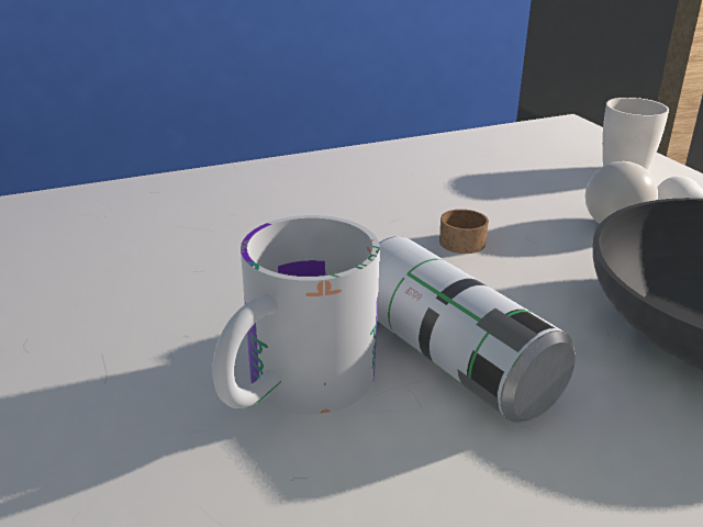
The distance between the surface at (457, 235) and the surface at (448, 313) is 15.7 centimeters.
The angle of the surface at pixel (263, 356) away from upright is 1°.
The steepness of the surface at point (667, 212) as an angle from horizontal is 77°.
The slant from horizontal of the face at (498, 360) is 57°.
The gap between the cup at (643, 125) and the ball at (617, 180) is 6.7 centimeters.
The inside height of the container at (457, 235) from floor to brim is 1.6 centimeters.
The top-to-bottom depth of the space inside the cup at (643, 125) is 6.0 centimeters.
